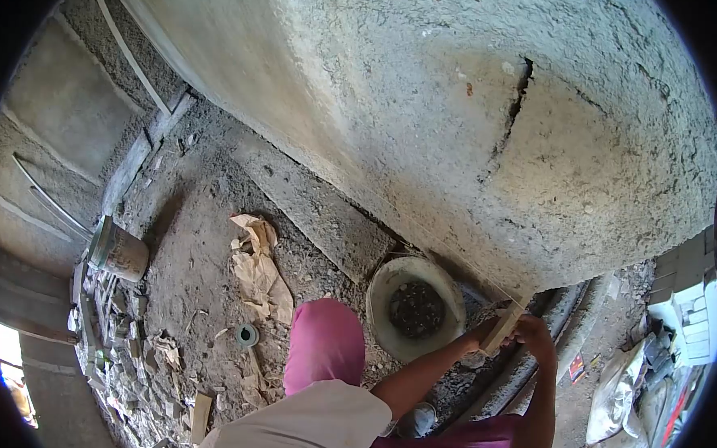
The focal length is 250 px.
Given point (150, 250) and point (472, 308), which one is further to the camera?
point (150, 250)

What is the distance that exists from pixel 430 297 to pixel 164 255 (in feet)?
4.53

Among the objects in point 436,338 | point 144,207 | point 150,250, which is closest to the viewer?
point 436,338

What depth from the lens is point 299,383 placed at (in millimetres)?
358

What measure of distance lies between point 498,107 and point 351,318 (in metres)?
0.35

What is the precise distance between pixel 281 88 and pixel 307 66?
152 millimetres

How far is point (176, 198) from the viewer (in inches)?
49.23

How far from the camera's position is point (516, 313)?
1.303ft

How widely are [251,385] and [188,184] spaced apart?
120.7cm

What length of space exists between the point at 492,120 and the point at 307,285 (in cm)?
76.1

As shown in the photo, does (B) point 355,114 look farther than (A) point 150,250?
No

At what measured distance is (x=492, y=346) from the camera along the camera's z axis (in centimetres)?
38.0

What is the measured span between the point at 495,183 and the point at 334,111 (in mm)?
262

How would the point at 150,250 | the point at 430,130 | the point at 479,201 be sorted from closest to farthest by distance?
the point at 430,130, the point at 479,201, the point at 150,250

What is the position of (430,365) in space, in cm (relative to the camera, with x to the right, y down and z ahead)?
(12.6, 24.6, 36.8)

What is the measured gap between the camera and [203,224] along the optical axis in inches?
41.56

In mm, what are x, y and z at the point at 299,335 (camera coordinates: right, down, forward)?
(-96, 180, 365)

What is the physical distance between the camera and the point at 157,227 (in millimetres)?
1194

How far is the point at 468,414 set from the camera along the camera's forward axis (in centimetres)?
49.7

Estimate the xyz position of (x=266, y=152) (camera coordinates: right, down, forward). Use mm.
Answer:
(-437, -348, 1096)

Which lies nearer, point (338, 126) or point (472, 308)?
point (338, 126)

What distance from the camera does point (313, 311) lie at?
37.6 cm

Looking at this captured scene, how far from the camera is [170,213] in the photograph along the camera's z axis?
1.20 meters
